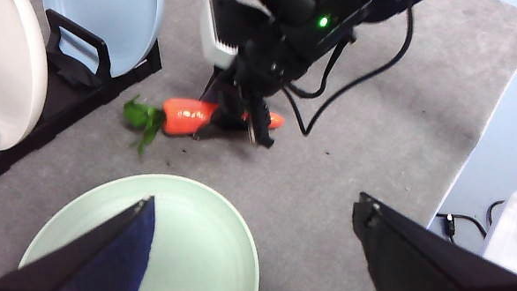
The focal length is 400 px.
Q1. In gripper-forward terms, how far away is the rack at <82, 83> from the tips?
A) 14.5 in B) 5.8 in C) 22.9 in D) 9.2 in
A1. A

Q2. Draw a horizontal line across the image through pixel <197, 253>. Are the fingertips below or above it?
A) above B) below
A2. A

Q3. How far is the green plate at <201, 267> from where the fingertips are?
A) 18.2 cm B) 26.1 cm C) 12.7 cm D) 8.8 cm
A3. B

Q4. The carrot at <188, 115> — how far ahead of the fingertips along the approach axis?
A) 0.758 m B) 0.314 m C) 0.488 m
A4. B

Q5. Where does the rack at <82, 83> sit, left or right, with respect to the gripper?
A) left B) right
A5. A

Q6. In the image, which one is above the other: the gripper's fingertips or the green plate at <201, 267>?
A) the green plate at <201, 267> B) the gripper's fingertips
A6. B

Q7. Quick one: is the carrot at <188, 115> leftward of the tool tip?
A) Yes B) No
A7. A

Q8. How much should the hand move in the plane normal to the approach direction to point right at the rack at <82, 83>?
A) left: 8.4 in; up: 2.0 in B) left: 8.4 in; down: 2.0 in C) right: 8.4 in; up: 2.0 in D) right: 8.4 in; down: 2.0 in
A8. B

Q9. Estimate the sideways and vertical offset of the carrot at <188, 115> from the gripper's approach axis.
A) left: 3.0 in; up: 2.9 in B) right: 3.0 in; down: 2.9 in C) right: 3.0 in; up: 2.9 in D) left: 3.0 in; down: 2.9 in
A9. D

